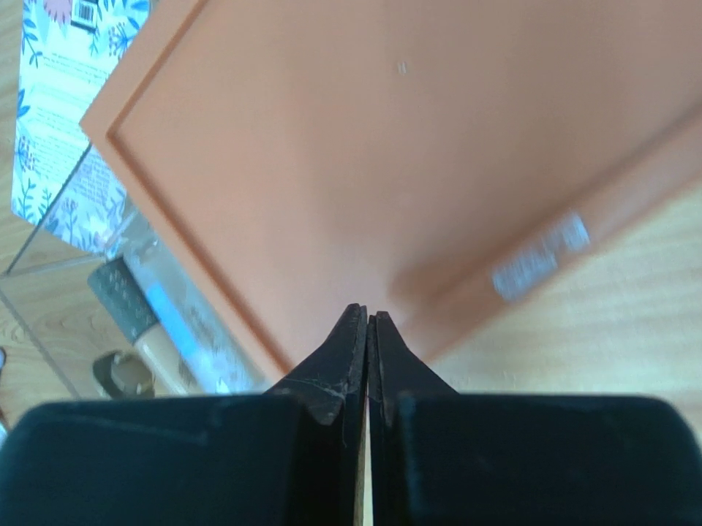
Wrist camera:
### Is point (601, 289) in front of point (488, 142), as seen from the camera?
No

### Looking at this photo, what's the depth of the raised orange lid at (405, 142)? (Unit: inches) No need to be exact. Just the number.
6

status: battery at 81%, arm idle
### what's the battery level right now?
81%

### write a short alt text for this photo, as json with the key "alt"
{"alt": "dark gripper fingers in front of a flat panel with a raised rim, on a wooden surface beside a clear container of small items"}

### Please report how much more distance separates the camera from point (645, 247) than from point (200, 40). (Unit: inches) No need to be exact. Just the number.
3

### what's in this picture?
a dark gripper points at a flat orange-brown panel with a raised rim, with a clear container of small items and a floral-patterned printed item beside it on a light wooden surface.

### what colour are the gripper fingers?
black or very dark

